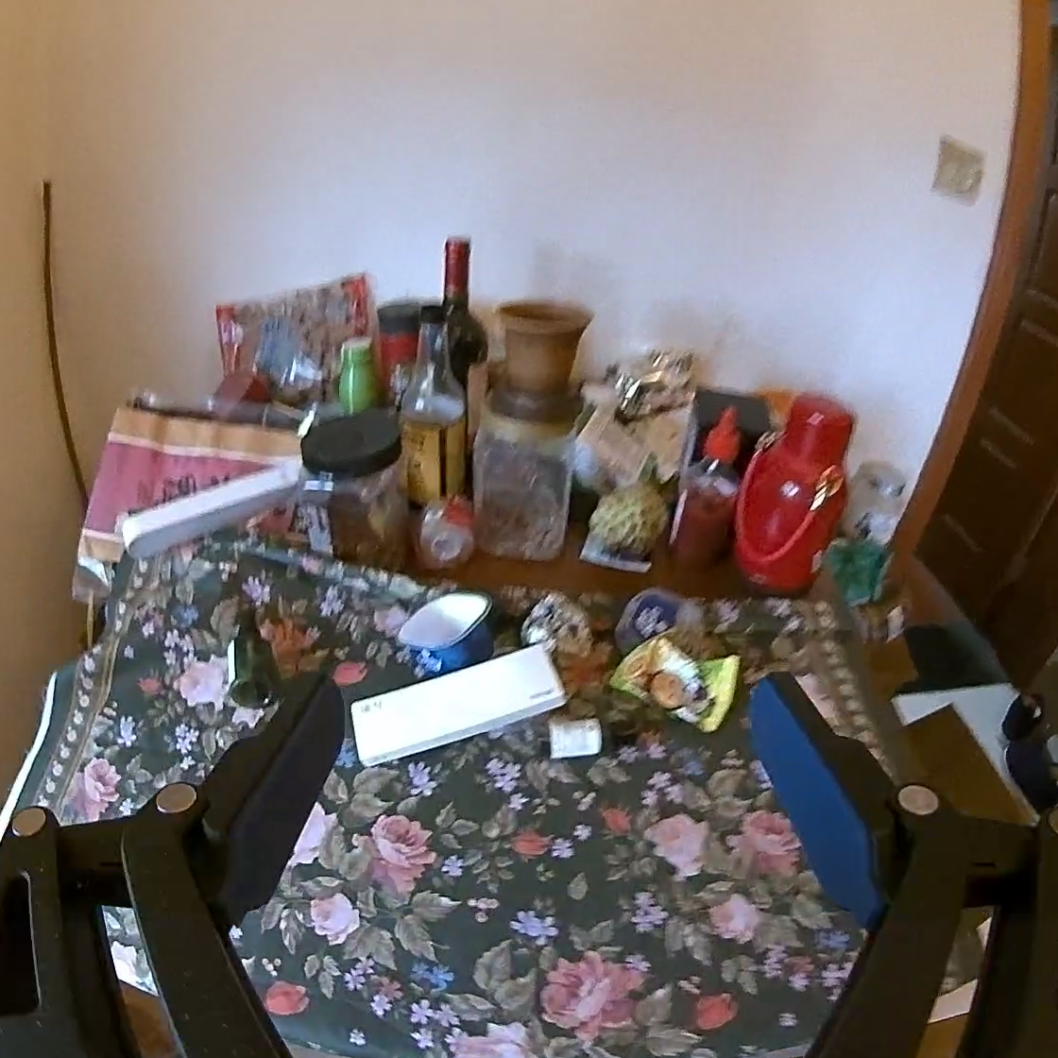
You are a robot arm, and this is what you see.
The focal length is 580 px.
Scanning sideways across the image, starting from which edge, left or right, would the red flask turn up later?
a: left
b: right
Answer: a
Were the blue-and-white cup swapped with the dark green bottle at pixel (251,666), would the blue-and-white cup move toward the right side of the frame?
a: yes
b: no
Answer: b
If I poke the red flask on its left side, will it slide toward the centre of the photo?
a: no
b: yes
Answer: a
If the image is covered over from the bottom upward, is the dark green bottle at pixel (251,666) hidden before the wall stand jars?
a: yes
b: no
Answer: a
